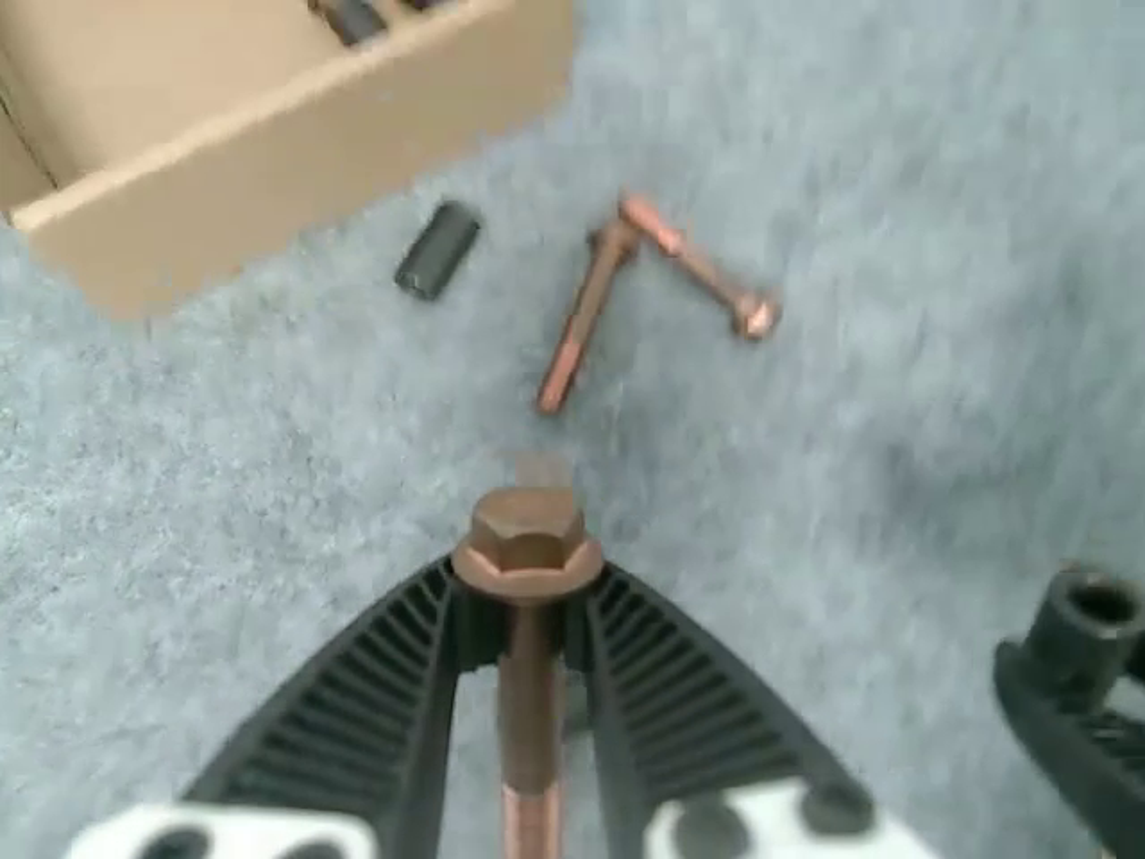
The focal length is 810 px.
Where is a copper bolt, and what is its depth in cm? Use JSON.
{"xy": [754, 312], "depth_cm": 28.8}
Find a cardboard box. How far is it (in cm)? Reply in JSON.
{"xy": [208, 179], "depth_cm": 24.9}
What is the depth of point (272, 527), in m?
0.276
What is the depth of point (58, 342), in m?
0.289
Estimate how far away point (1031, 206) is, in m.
0.322
